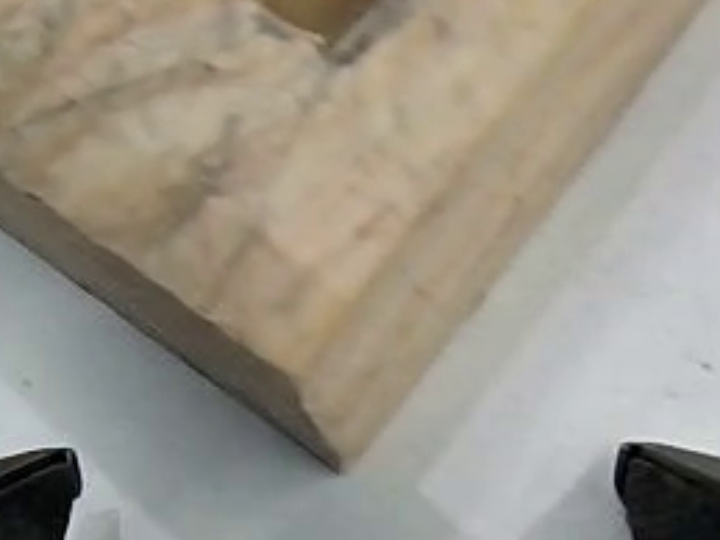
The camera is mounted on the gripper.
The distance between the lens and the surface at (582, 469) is 10 cm.
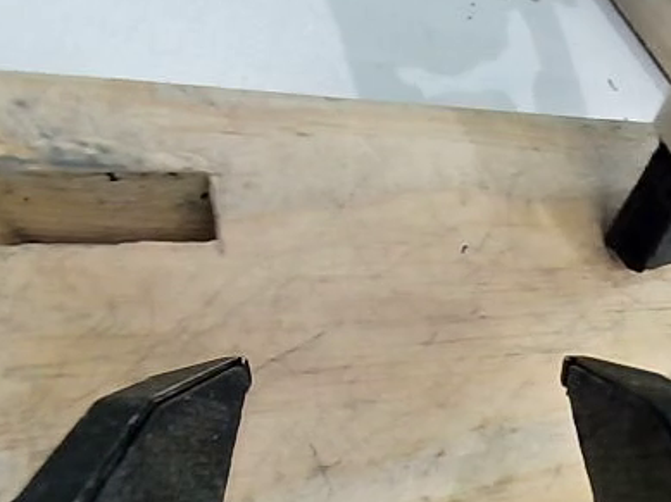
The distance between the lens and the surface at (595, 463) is 8 cm.
